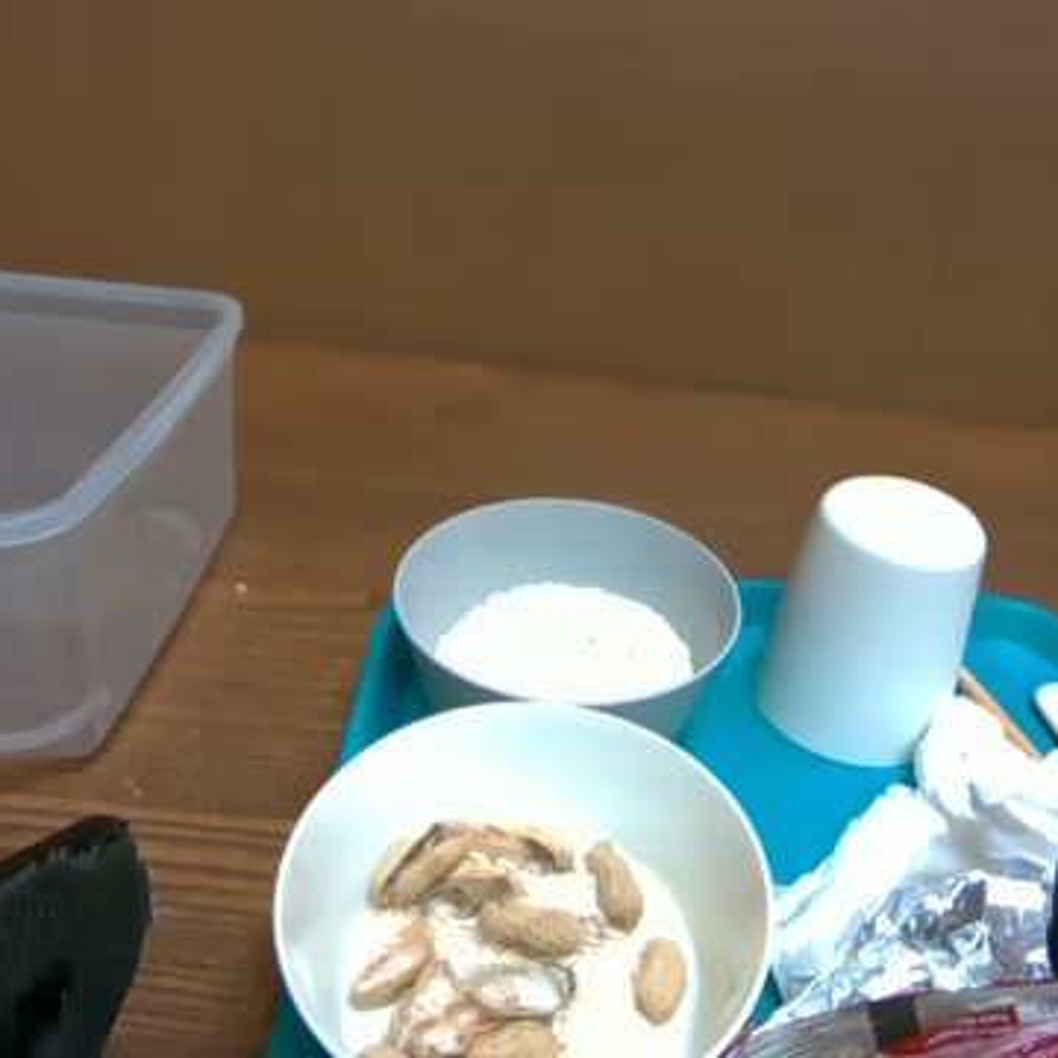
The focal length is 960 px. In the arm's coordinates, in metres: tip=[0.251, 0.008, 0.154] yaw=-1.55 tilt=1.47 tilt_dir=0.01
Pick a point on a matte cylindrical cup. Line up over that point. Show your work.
Matte cylindrical cup: at (865, 659)
Spot straight below the gripper: below the picture
Gap right in the picture ≈ 0.102 m
Gap up in the picture ≈ 0.188 m
Picture right, in the arm's axes = (cos(yaw), sin(yaw)) = (cos(-1.55), sin(-1.55)) = (0.021, -1.000)
Picture up, in the arm's axes = (-sin(yaw), cos(yaw)) = (1.000, 0.021)
Move = gap right × picture right + gap up × picture up = 0.102 × (0.021, -1.000) + 0.188 × (1.000, 0.021) = (0.190, -0.098) m
Goal = tip + move = (0.251, 0.008) + (0.190, -0.098) = (0.441, -0.090) m
Distance to move = √(0.190² + (-0.098)²) = 0.214 m
Already lined up (within 0.02 m)? 0.214 ≥ 0.02, so no
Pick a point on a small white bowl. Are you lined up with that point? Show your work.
Small white bowl: at (556, 765)
Spot straight below the gripper: below the picture
Gap right in the picture ≈ 0.002 m
Gap up in the picture ≈ 0.141 m
Picture right, in the arm's axes = (cos(yaw), sin(yaw)) = (cos(-1.55), sin(-1.55)) = (0.021, -1.000)
Picture up, in the arm's axes = (-sin(yaw), cos(yaw)) = (1.000, 0.021)
Move = gap right × picture right + gap up × picture up = 0.002 × (0.021, -1.000) + 0.141 × (1.000, 0.021) = (0.141, 0.001) m
Goal = tip + move = (0.251, 0.008) + (0.141, 0.001) = (0.392, 0.009) m
Distance to move = √(0.141² + 0.001²) = 0.141 m
Lined up (within 0.02 m)? 0.141 ≥ 0.02, so no
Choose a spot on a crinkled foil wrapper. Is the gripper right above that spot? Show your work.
Crinkled foil wrapper: at (947, 938)
Spot straight below the gripper: below the picture
Gap right in the picture ≈ 0.108 m
Gap up in the picture ≈ 0.094 m
Picture right, in the arm's axes = (cos(yaw), sin(yaw)) = (cos(-1.55), sin(-1.55)) = (0.021, -1.000)
Picture up, in the arm's axes = (-sin(yaw), cos(yaw)) = (1.000, 0.021)
Move = gap right × picture right + gap up × picture up = 0.108 × (0.021, -1.000) + 0.094 × (1.000, 0.021) = (0.096, -0.106) m
Goal = tip + move = (0.251, 0.008) + (0.096, -0.106) = (0.347, -0.098) m
Distance to move = √(0.096² + (-0.106)²) = 0.143 m
Lined up (within 0.02 m)? 0.143 ≥ 0.02, so no
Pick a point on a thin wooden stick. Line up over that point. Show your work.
Thin wooden stick: at (968, 680)
Spot straight below the gripper: below the picture
Gap right in the picture ≈ 0.156 m
Gap up in the picture ≈ 0.216 m
Picture right, in the arm's axes = (cos(yaw), sin(yaw)) = (cos(-1.55), sin(-1.55)) = (0.021, -1.000)
Picture up, in the arm's axes = (-sin(yaw), cos(yaw)) = (1.000, 0.021)
Move = gap right × picture right + gap up × picture up = 0.156 × (0.021, -1.000) + 0.216 × (1.000, 0.021) = (0.219, -0.151) m
Goal = tip + move = (0.251, 0.008) + (0.219, -0.151) = (0.470, -0.143) m
Distance to move = √(0.219² + (-0.151)²) = 0.266 m
Already lined up (within 0.02 m)? 0.266 ≥ 0.02, so no
